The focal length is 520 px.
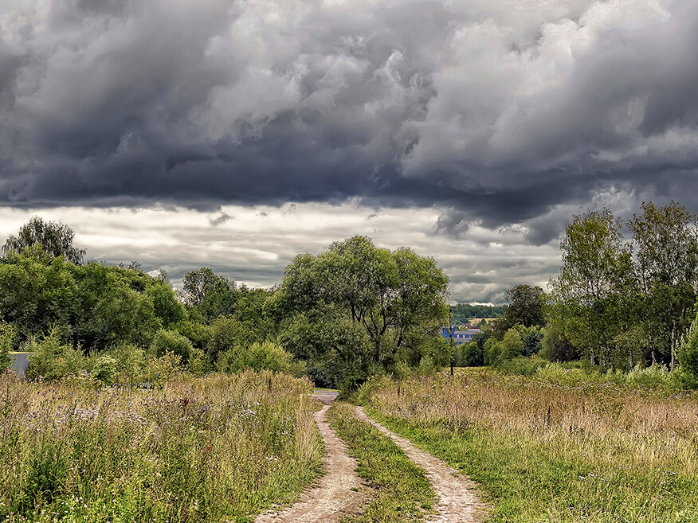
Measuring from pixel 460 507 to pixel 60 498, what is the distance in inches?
238

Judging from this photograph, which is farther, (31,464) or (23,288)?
(23,288)

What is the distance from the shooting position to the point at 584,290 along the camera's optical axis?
1650 inches

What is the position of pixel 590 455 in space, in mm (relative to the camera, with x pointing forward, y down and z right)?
(11085, 4049, 5014)

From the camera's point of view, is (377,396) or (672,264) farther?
(672,264)

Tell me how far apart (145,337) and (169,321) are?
10.7m

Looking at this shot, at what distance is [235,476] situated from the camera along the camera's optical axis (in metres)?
8.50

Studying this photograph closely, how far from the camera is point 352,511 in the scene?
823 cm

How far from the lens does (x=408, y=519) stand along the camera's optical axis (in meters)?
7.87

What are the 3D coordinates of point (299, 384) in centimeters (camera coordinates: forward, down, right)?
(2534, 596, -239)

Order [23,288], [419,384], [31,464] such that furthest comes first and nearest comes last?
[23,288], [419,384], [31,464]

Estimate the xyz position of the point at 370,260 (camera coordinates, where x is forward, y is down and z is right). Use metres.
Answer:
(41.96, -0.03, 1.65)

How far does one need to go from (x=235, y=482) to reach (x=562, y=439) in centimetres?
826

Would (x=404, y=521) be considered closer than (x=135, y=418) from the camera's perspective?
Yes

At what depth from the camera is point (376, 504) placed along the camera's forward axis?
860cm

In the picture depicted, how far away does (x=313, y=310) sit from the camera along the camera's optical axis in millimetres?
41708

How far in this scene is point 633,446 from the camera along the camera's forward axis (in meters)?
11.5

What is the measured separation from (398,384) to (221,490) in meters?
21.2

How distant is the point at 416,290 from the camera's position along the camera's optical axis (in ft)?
142

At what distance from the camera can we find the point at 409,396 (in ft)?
76.9

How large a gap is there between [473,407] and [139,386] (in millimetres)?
10984

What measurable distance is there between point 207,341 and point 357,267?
23669 millimetres

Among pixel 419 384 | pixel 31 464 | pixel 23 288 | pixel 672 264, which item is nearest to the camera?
pixel 31 464
